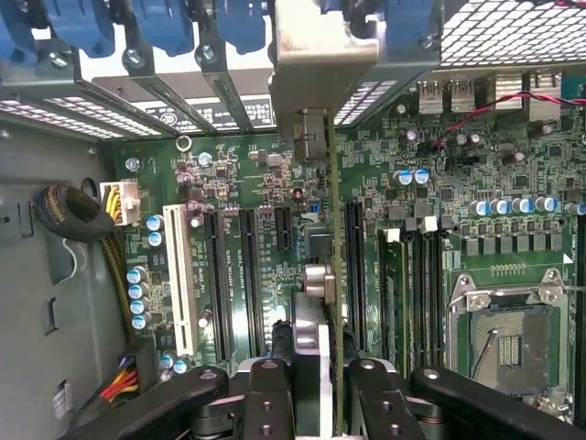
Could you estimate how far the spot at pixel (561, 257) is from the camera, in cm? Number only.
22.1
As seen in the photo, which lies farther from the camera: the spot at pixel (59, 276) or the open CPU socket at (508, 339)?
open CPU socket at (508, 339)
Range to the spot at pixel (531, 387), in cm? Number only.
22.6
Find the depth of the spot at pixel (385, 66). (in cm) Number only.
10.2
How far apart, point to point, are the open CPU socket at (508, 339) and the spot at pixel (531, 387), in cm? Number only.
3.5
How far is it from the spot at pixel (318, 313) over to the spot at pixel (385, 66), in cm? Number only.
8.1
